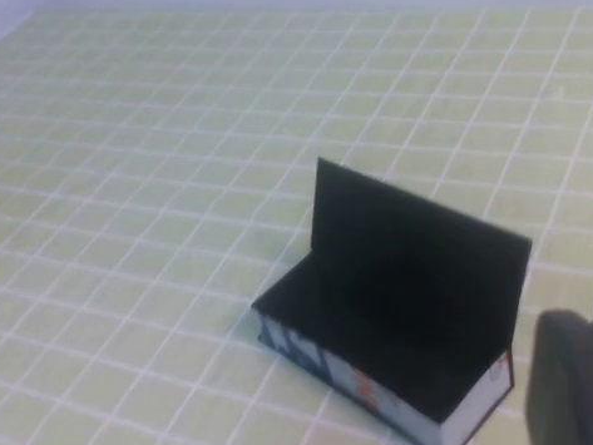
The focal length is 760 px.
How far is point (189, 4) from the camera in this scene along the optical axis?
1023 mm

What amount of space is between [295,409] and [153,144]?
1.314 ft

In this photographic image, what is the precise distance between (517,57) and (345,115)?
0.588 ft

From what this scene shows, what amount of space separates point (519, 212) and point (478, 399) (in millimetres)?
190

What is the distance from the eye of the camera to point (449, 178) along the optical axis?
637 millimetres

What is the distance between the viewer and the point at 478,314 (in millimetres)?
448

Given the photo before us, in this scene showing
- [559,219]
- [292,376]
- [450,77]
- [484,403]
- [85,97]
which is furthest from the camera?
[85,97]

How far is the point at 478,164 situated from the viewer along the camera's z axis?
2.106ft

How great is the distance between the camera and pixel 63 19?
3.759 feet

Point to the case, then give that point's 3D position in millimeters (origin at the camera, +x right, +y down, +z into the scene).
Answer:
[405, 315], at (69, 59, 482)

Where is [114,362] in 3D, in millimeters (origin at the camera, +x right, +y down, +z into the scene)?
(-136, 105, 570)

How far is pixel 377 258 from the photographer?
0.486m

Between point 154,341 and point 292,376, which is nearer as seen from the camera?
point 292,376

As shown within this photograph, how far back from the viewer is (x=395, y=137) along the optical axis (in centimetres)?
70.2

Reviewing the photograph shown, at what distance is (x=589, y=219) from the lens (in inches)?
22.05

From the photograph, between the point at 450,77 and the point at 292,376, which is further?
the point at 450,77

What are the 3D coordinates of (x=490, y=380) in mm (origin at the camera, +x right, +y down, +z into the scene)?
(114, 93, 447)

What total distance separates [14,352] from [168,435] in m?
0.177
